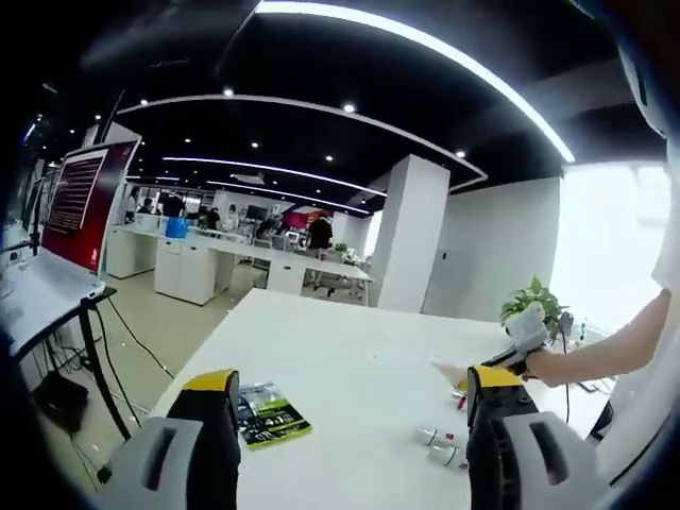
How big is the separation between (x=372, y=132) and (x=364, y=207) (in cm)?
275.5

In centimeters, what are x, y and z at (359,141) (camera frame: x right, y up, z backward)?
(14.6, 202.5, -314.9)

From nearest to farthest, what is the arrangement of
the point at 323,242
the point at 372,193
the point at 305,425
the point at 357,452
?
1. the point at 357,452
2. the point at 305,425
3. the point at 323,242
4. the point at 372,193

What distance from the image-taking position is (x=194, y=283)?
7.060 feet

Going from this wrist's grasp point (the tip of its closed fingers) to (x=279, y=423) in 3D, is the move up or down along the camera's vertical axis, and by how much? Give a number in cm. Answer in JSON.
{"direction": "down", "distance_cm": 20.8}

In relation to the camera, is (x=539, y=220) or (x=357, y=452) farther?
(x=539, y=220)

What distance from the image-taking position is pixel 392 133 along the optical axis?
2.69 meters

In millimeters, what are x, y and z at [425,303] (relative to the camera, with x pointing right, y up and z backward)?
(1365, -613, -3900)

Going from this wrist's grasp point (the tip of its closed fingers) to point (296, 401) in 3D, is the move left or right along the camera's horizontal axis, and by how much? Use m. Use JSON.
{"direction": "left", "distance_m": 0.102}

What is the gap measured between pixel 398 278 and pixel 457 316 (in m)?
1.17

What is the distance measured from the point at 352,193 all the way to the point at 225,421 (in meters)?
5.81

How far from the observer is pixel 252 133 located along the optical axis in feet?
10.45

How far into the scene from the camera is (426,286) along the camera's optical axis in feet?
9.92

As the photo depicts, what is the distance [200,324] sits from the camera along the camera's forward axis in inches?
71.40

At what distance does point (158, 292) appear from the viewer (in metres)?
2.06

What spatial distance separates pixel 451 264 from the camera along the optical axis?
351.0 cm

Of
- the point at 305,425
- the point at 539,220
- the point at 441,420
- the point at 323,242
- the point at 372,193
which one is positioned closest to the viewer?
the point at 305,425

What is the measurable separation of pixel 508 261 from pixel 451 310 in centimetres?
124.4

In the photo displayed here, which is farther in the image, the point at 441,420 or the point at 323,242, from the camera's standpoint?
the point at 323,242

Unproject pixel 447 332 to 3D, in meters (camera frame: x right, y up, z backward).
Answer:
(0.499, -0.320, -1.045)

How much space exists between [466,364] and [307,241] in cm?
422.2

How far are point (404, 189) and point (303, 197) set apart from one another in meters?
3.36

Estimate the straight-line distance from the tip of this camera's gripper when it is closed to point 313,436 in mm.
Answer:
285

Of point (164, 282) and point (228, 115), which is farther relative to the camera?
point (228, 115)

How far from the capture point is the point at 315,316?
912 mm

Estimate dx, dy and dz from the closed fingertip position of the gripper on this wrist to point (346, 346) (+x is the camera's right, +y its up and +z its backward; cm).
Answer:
(-0.9, -19.4, -55.7)

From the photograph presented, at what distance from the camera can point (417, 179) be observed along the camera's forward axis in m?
2.77
